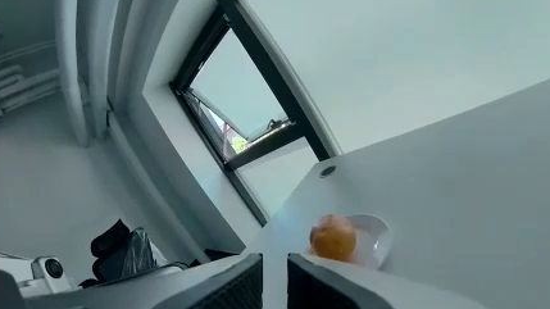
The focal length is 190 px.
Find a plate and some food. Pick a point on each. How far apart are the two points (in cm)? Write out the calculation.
Plate: pixel (375, 237), depth ~ 27.1 cm
Food: pixel (332, 240), depth ~ 26.0 cm
Gap across the image ~ 7.4 cm
Depth gap = 27.1 - 26.0 = 1.1 cm
Straight-line distance = sqrt(gap across the image**2 + depth gap**2) = sqrt(7.4**2 + 1.1**2) = 7.5 cm
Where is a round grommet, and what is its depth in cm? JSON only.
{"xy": [331, 169], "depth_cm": 63.1}
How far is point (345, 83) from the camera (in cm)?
89.5
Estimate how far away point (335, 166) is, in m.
0.636
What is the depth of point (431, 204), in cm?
25.5
